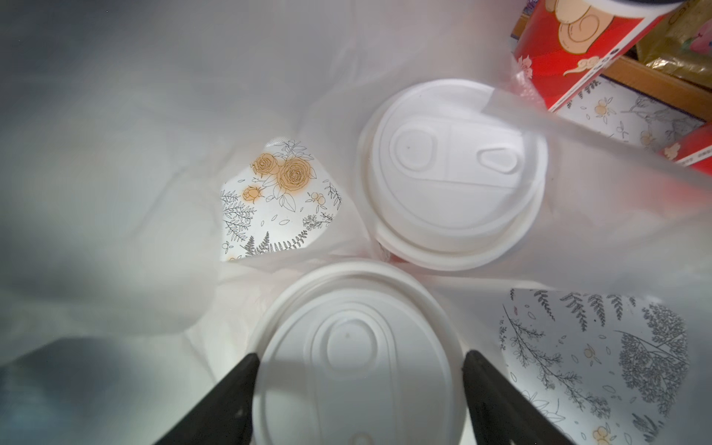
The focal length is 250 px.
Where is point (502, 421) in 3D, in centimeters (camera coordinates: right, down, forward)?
(4.2, 5.4, 7.3)

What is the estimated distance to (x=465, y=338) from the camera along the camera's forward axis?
0.257 m

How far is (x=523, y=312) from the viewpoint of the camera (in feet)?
0.847

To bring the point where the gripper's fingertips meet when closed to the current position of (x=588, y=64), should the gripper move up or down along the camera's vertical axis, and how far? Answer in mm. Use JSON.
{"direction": "up", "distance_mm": 163}

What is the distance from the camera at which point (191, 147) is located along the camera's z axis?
32.5 centimetres

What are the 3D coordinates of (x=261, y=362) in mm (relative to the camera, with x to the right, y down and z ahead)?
(-35, 45, 88)

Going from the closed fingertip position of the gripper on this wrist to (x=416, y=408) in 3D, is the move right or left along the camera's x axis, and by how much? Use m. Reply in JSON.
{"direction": "right", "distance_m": 0.019}

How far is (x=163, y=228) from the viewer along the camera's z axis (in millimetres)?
302

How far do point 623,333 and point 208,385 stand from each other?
1.394 ft

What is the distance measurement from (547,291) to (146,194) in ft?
1.572

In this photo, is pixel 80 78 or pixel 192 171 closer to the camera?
pixel 192 171

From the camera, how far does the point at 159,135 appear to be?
33.2 centimetres

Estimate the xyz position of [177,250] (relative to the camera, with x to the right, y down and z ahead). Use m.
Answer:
(-0.216, 0.028, 0.295)

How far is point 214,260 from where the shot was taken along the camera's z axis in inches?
11.39

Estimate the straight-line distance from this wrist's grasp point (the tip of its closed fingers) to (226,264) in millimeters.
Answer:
246

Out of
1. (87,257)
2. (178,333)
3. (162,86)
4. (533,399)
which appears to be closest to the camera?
(533,399)

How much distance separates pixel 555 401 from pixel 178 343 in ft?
1.275

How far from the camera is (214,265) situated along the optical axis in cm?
28.8

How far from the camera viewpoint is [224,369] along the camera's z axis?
10.32 inches

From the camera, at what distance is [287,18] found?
1.197 ft

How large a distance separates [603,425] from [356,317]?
306 mm

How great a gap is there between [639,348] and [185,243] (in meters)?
0.494

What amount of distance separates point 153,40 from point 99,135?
153mm

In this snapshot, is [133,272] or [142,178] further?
[142,178]

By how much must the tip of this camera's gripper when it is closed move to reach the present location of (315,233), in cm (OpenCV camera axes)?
(-5.1, -4.1, 19.5)

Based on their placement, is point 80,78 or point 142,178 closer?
point 142,178

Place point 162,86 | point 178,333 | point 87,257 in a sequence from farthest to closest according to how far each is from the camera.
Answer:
point 162,86
point 87,257
point 178,333
